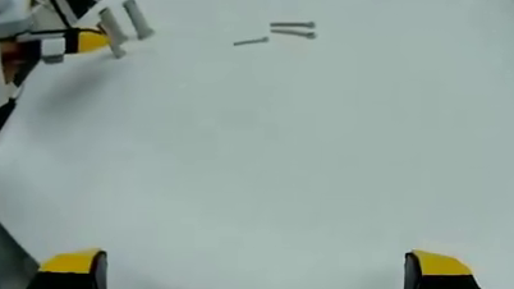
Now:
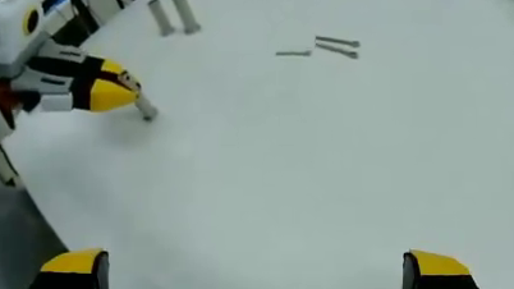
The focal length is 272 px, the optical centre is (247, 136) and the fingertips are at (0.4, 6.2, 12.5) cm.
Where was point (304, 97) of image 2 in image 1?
[269, 82]
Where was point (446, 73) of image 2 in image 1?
[405, 42]
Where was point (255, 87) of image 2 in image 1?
[217, 79]
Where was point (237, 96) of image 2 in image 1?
[201, 90]
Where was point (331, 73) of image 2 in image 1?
[291, 57]
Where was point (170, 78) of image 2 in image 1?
[130, 83]
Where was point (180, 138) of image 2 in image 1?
[150, 140]
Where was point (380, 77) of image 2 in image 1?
[340, 56]
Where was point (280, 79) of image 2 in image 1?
[241, 69]
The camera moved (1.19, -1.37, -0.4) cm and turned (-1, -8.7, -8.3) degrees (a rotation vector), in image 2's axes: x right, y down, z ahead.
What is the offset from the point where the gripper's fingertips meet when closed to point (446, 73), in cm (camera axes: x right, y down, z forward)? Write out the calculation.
Same point in image 1: (405, 42)
Lens distortion: too large to triangulate
Estimated depth ≈ 21.1 cm
Right of the camera ≈ 19.8 cm
Down from the camera ≈ -6.2 cm
Offset = (right, down, depth) − fingertips = (19.8, -6.2, 21.1) − (0.4, 6.2, 12.5) = (19.4, -12.4, 8.6) cm
Is that point where the fingertips would close? no
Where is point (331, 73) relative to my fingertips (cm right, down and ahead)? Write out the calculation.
Same point in image 1: (291, 57)
Lens distortion: too large to triangulate
Estimated depth ≈ 25.1 cm
Right of the camera ≈ 8.2 cm
Down from the camera ≈ -6.1 cm
Offset = (right, down, depth) − fingertips = (8.2, -6.1, 25.1) − (0.4, 6.2, 12.5) = (7.8, -12.3, 12.6) cm
Is that point where the fingertips would close? no
